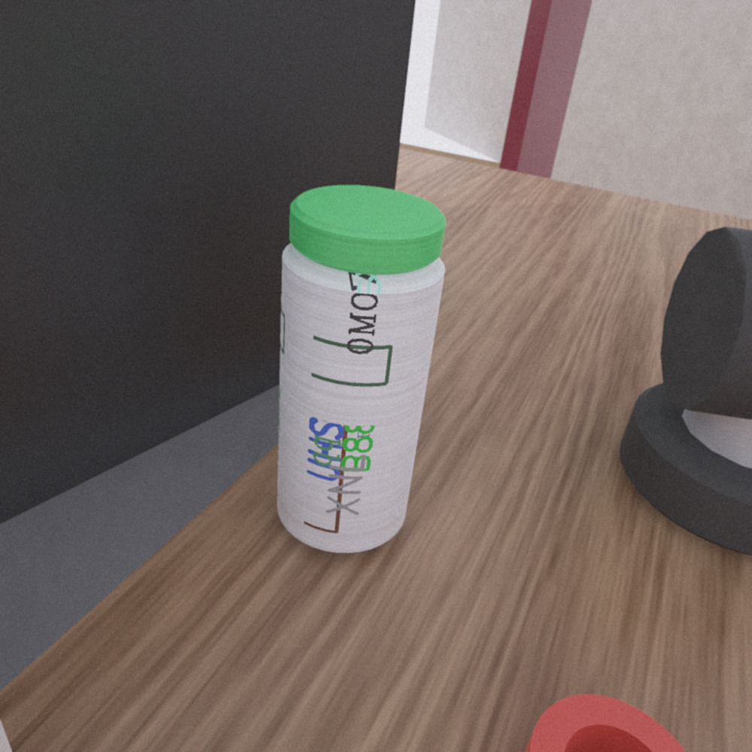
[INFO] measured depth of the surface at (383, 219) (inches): 9
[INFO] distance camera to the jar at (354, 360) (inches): 9
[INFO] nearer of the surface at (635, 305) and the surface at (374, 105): surface at (374, 105)
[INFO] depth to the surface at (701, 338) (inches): 12
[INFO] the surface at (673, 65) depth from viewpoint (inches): 127
